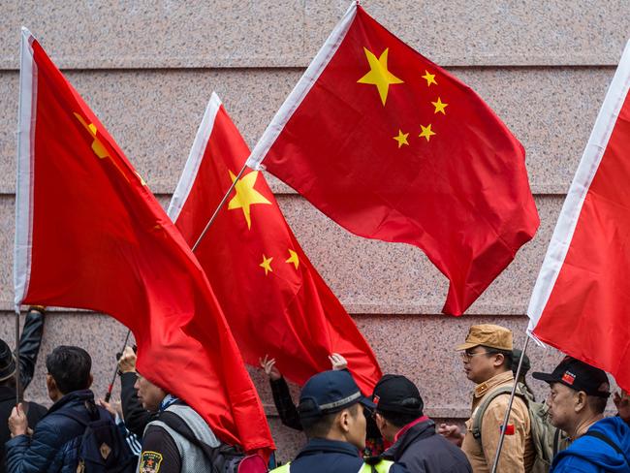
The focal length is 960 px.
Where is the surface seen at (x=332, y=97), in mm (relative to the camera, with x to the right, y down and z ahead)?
(100, -772, 5359)

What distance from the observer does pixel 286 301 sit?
20.3 feet

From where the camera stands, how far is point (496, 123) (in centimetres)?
526

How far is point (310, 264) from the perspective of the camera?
645 centimetres

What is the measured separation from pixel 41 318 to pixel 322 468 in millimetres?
3762

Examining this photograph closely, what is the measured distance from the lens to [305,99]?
5.32 m

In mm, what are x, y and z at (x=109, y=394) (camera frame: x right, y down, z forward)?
(-1371, 1055, 6422)

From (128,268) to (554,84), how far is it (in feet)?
11.2

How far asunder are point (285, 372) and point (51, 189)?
2194mm

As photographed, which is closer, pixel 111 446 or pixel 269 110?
pixel 111 446

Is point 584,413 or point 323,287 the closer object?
point 584,413

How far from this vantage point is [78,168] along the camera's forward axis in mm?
5035

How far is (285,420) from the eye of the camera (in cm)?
655

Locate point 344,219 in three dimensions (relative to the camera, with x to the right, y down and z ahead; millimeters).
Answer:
(166, -95, 5426)

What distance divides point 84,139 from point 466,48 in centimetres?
305

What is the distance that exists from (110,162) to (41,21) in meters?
2.64

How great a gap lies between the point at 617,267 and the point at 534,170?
2.44m

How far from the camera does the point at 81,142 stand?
16.4 feet

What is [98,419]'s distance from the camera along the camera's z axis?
17.4 feet

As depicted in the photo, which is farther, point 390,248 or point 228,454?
point 390,248

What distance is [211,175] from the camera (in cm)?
624
